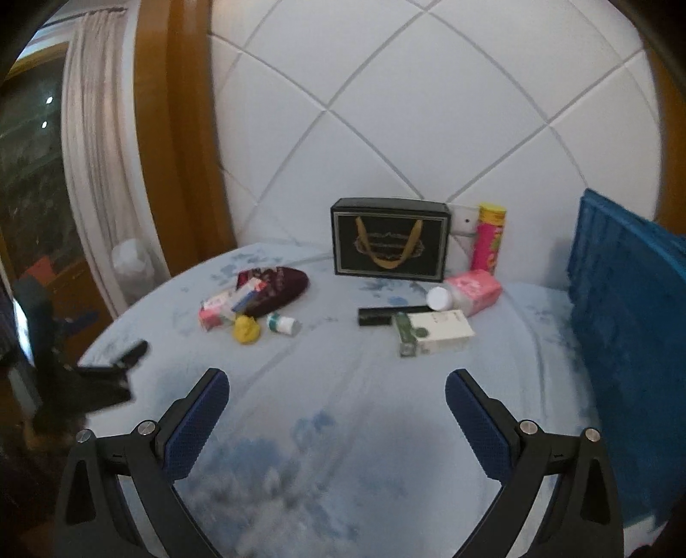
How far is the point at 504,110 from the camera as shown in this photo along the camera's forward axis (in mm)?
430

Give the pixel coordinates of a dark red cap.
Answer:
(275, 287)

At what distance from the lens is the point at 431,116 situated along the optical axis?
0.523m

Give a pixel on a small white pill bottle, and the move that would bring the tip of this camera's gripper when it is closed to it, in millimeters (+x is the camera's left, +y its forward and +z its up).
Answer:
(283, 324), offset (104, 365, -24)

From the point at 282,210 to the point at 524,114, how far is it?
792 mm

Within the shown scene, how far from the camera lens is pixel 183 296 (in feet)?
2.136

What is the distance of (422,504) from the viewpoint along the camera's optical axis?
0.734ft

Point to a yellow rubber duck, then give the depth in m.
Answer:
(245, 329), 0.471 m

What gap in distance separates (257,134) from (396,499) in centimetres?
96.8

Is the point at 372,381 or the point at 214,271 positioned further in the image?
the point at 214,271

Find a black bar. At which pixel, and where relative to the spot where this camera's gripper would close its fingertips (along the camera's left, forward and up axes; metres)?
[388,312], offset (-0.096, 0.372, -0.002)

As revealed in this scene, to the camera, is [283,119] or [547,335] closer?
[547,335]

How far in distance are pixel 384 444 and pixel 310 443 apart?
9.8cm

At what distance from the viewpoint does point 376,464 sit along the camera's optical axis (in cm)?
28.0

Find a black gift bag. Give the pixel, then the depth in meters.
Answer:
(390, 243), 0.599 meters

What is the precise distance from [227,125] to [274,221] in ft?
1.351

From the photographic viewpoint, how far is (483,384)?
36.2 centimetres

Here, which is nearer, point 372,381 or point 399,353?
point 372,381

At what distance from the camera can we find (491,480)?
0.751ft

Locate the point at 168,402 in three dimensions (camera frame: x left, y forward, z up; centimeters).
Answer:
(29.4, 36.2, -19.0)

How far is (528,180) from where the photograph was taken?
0.494 m

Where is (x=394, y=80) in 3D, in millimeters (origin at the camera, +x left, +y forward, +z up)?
(-144, 502, 539)

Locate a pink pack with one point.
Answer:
[474, 290]
